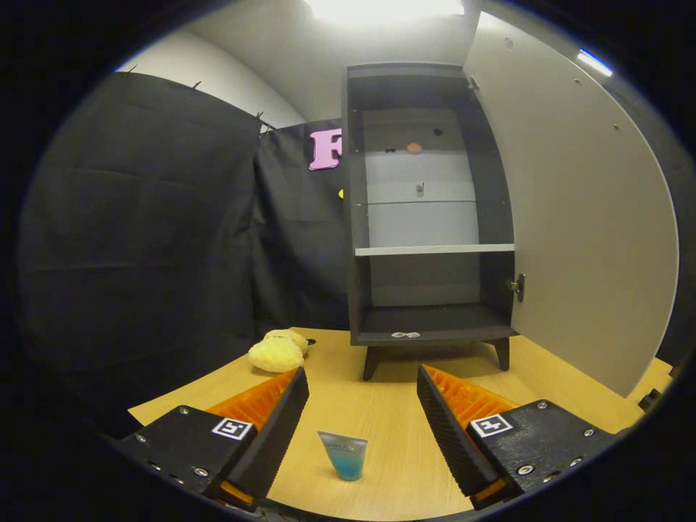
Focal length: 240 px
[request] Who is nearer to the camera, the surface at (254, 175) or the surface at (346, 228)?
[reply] The surface at (346, 228)
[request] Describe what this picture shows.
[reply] A fisheye view past two black-and-orange gripper fingers shows a wooden surface with a small blue tube, a fluffy yellow object and a dark cabinet with its door open, in front of black curtains.
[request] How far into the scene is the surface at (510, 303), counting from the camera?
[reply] ~0.411 m
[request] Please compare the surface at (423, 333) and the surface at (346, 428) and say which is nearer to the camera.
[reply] The surface at (346, 428)
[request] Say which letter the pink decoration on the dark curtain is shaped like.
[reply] It is shaped like a capital F.
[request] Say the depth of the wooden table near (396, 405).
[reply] ~0.350 m
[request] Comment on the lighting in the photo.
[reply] The scene is lit from overhead by a bright light that looks washed out at the top of the image.
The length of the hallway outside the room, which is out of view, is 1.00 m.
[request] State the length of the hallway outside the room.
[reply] 1.00 m
